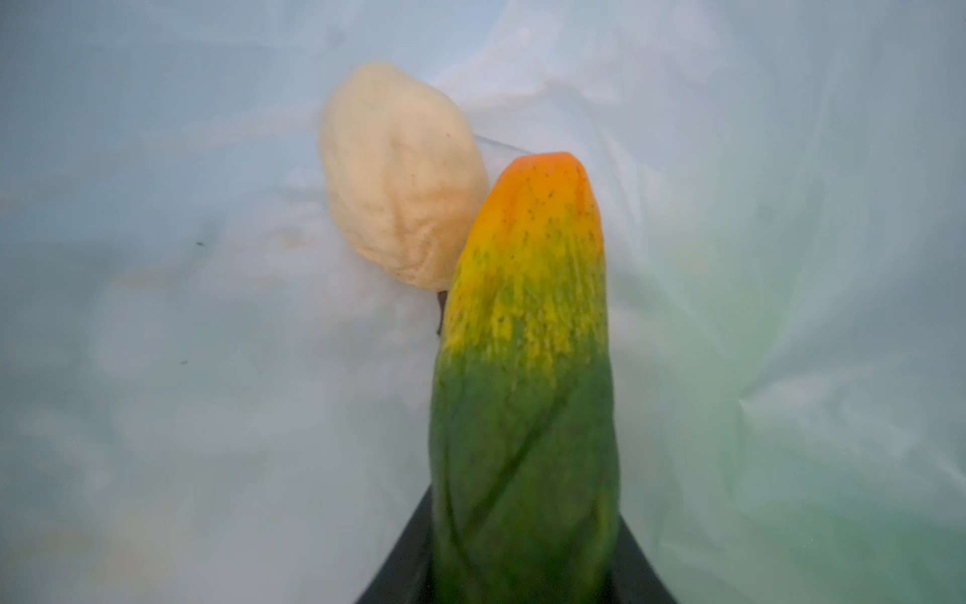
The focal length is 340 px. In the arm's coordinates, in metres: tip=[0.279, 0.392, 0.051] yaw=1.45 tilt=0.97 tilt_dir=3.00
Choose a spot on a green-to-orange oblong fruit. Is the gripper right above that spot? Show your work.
Green-to-orange oblong fruit: pixel (538, 260)
Spot straight below the gripper: (502, 485)
Error right in the picture ≈ 0.006 m
Error up in the picture ≈ 0.039 m
Picture right, in the arm's axes = (cos(yaw), sin(yaw)) = (cos(1.45), sin(1.45)) = (0.121, 0.993)
Picture up, in the arm's axes = (-sin(yaw), cos(yaw)) = (-0.993, 0.121)
Move = error right × picture right + error up × picture up = 0.006 × (0.121, 0.993) + 0.039 × (-0.993, 0.121) = (-0.038, 0.011) m
Goal = tip + move = (0.279, 0.392) + (-0.038, 0.011) = (0.241, 0.403) m
Distance to move = √((-0.038)² + 0.011²) = 0.040 m
Lined up (within 0.02 m)? 0.040 ≥ 0.02, so no
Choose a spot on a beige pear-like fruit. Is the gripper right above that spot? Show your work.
Beige pear-like fruit: pixel (407, 183)
Spot straight below the gripper: (502, 485)
Error right in the picture ≈ -0.035 m
Error up in the picture ≈ 0.089 m
Picture right, in the arm's axes = (cos(yaw), sin(yaw)) = (cos(1.45), sin(1.45)) = (0.121, 0.993)
Picture up, in the arm's axes = (-sin(yaw), cos(yaw)) = (-0.993, 0.121)
Move = error right × picture right + error up × picture up = -0.035 × (0.121, 0.993) + 0.089 × (-0.993, 0.121) = (-0.093, -0.024) m
Goal = tip + move = (0.279, 0.392) + (-0.093, -0.024) = (0.186, 0.368) m
Distance to move = √((-0.093)² + (-0.024)²) = 0.096 m
Lined up (within 0.02 m)? 0.096 ≥ 0.02, so no
